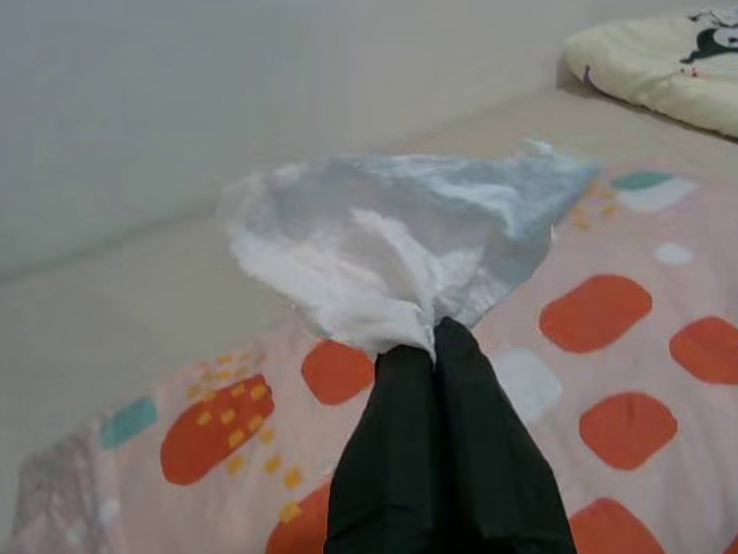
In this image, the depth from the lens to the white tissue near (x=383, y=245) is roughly 11.2 cm.
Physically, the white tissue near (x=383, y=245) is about 6.5 cm in length.
